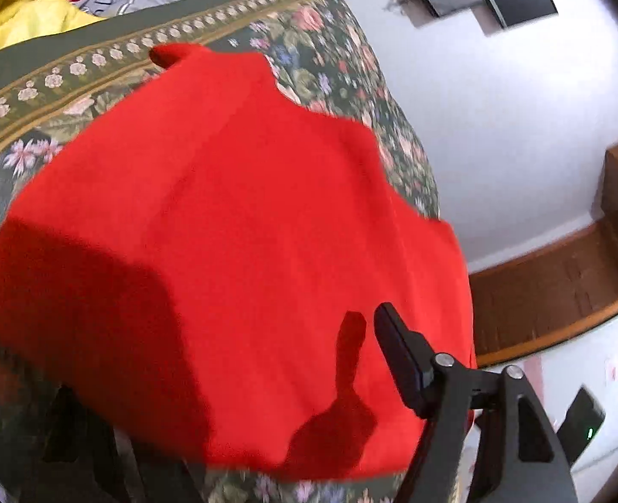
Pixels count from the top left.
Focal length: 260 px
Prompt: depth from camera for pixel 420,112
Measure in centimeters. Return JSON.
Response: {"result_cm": 115.6}

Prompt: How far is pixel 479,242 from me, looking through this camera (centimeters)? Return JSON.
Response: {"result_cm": 182.2}

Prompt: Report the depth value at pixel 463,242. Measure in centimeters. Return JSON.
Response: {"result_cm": 185.2}

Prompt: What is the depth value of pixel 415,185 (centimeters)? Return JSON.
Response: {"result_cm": 45.2}

